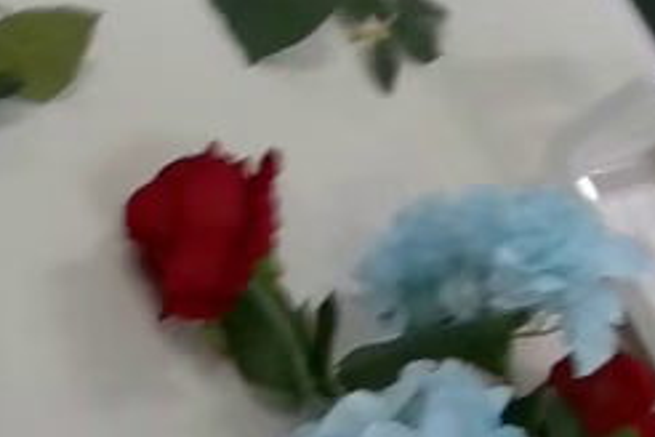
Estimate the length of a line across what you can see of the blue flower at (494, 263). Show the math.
True size ≈ 12.8 cm
Endpoints: (382, 236), (617, 293)
Apparent size = √((617 - 382)² + (293 - 236)²) = 242 px
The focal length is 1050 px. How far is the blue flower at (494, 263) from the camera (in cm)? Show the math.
Distance from the camera = focal length × true size / apparent size = 1050 × 12.8 / 242 = 55.5 cm
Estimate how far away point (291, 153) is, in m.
0.618
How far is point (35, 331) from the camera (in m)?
0.448
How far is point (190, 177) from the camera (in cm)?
46.2
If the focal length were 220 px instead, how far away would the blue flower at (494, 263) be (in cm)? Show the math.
Distance from the camera = focal length × true size / apparent size = 220 × 12.8 / 242 = 11.6 cm
